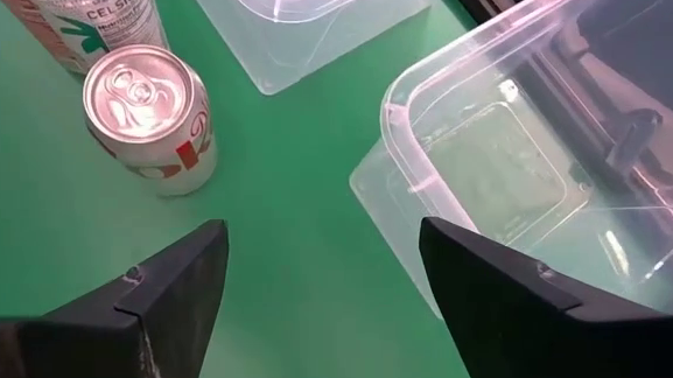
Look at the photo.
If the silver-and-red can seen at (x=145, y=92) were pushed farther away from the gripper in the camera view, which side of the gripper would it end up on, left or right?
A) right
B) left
B
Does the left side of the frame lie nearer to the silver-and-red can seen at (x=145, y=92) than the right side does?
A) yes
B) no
A
